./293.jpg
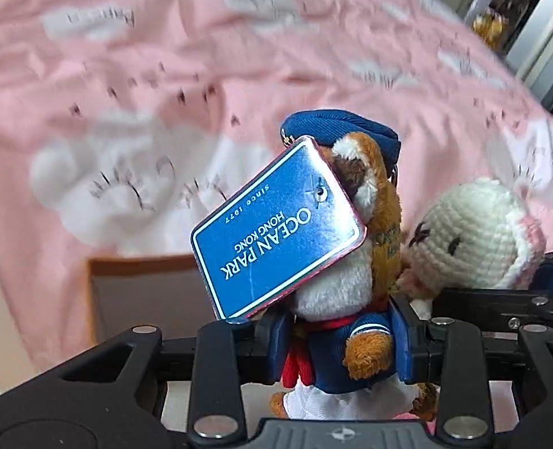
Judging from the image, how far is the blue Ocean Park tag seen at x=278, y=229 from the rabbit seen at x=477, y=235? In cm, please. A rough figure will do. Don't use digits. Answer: nine centimetres
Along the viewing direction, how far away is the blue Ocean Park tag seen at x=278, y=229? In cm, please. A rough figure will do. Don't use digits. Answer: twelve centimetres
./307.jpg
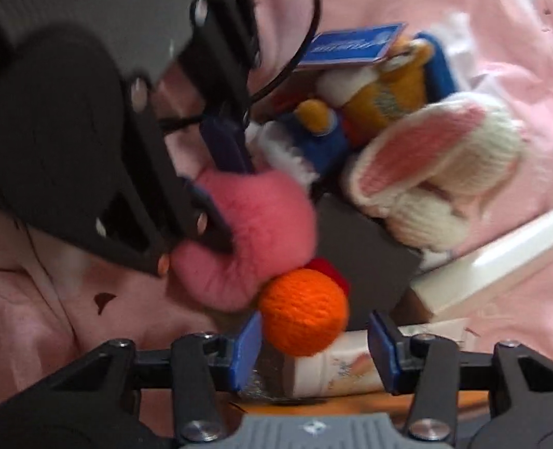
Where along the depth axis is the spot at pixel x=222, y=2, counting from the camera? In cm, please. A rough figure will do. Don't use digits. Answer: thirteen centimetres
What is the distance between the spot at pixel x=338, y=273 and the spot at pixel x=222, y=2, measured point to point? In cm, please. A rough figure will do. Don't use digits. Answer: fifteen centimetres
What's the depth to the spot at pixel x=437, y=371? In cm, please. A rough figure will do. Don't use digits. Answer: eight centimetres
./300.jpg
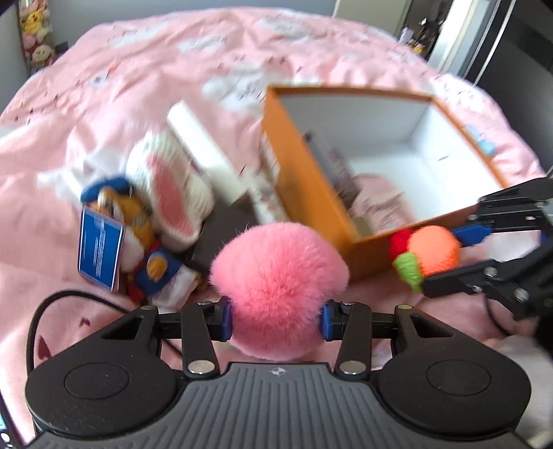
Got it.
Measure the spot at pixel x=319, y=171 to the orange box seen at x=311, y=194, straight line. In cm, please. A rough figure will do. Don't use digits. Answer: three centimetres
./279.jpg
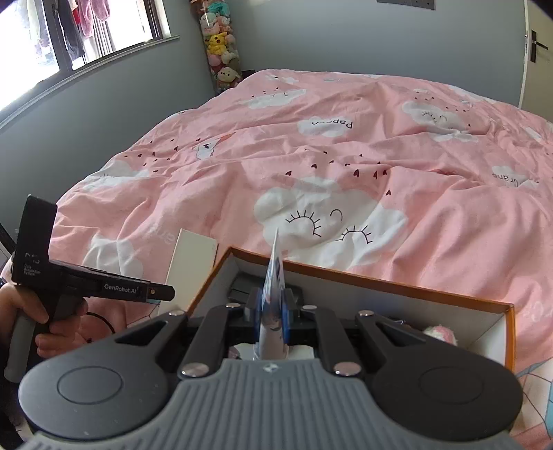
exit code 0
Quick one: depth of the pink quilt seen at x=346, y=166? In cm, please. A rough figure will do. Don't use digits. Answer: forty-three centimetres
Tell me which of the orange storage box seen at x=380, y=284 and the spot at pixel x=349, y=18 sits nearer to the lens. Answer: the orange storage box seen at x=380, y=284
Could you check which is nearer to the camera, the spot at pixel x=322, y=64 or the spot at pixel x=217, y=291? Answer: the spot at pixel x=217, y=291
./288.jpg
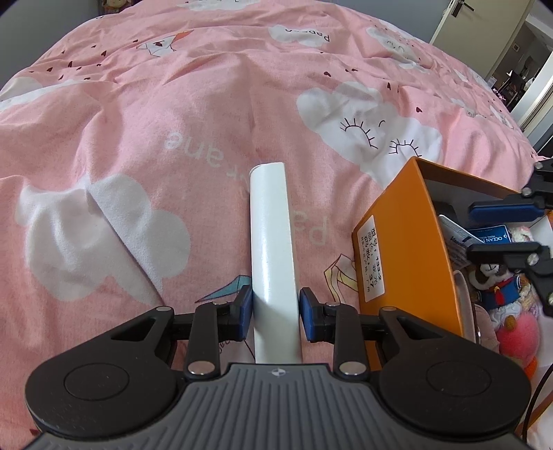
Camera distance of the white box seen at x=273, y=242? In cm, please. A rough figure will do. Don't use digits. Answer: fifteen centimetres
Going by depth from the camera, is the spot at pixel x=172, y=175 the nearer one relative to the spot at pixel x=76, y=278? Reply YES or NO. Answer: NO
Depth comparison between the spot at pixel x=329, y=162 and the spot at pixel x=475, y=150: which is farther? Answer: the spot at pixel x=475, y=150
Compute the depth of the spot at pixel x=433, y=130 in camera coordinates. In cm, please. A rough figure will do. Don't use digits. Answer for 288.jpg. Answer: thirty-three centimetres
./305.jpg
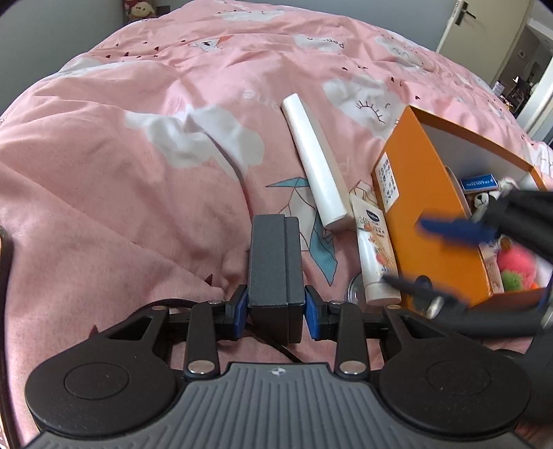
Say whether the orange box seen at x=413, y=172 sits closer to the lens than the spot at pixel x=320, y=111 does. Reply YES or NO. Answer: YES
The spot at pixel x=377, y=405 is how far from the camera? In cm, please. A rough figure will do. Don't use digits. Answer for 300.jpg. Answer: four centimetres
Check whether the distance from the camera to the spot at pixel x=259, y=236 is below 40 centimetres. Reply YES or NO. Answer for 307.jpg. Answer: YES
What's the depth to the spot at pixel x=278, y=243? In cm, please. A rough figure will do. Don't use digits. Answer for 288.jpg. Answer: fifteen centimetres
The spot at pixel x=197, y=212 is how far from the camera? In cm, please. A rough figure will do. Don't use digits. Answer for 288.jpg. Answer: seventeen centimetres
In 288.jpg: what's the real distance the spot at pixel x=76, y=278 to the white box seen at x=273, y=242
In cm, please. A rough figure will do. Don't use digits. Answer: twelve centimetres
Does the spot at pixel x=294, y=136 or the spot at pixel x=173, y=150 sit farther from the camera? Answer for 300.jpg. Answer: the spot at pixel x=294, y=136
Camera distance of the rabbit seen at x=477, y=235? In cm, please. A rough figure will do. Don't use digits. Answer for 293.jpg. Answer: sixteen centimetres
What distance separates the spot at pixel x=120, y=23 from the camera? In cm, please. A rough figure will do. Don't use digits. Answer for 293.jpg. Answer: fifty-five centimetres
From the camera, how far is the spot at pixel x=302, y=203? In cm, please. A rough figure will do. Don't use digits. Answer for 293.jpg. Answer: twelve centimetres
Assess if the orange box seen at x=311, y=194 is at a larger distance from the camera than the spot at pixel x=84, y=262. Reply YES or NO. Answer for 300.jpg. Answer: YES
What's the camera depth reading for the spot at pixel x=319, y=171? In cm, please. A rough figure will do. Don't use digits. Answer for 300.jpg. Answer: twenty-one centimetres
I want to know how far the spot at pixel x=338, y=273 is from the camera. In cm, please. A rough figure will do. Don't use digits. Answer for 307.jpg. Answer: twenty-one centimetres
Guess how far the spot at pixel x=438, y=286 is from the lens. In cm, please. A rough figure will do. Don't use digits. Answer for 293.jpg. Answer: seventeen centimetres
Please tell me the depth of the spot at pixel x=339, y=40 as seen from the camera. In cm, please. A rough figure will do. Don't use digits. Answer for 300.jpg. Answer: eighty-two centimetres
